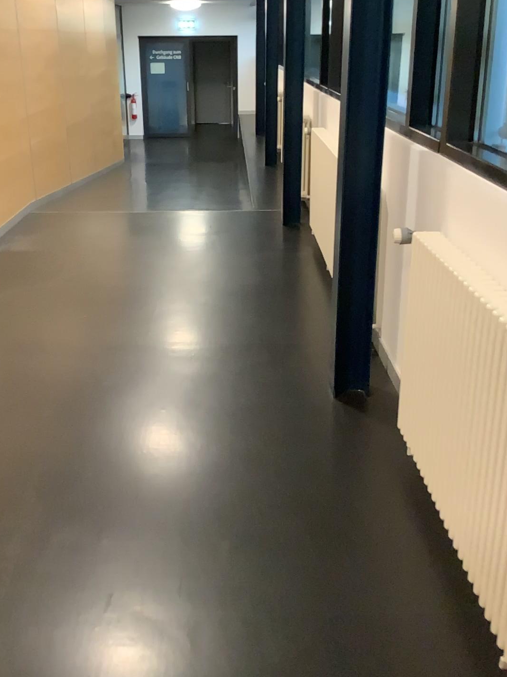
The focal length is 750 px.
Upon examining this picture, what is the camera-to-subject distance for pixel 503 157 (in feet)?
7.39

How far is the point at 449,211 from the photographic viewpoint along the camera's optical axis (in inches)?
98.2

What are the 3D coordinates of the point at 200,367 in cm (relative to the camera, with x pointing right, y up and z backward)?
(-25, -13, -352)

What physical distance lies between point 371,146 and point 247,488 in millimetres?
1390

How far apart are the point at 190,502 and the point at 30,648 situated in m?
0.73

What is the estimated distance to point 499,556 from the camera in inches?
69.5

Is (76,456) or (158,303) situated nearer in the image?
(76,456)

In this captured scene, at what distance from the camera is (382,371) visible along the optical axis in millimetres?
3342

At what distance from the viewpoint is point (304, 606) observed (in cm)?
207

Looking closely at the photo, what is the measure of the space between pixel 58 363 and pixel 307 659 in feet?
6.82

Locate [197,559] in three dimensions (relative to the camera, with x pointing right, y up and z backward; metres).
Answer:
(-0.17, -0.65, -2.25)

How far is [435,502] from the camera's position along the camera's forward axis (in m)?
2.36

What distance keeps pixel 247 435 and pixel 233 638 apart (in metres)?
1.06

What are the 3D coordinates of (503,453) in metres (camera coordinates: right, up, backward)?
(0.57, -0.26, -1.76)

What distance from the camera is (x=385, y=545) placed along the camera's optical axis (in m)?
2.31

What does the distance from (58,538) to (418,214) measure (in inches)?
69.6

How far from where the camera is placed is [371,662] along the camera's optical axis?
6.20ft

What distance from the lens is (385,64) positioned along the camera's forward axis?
10.0 ft

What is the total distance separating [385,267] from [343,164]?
1.54 feet
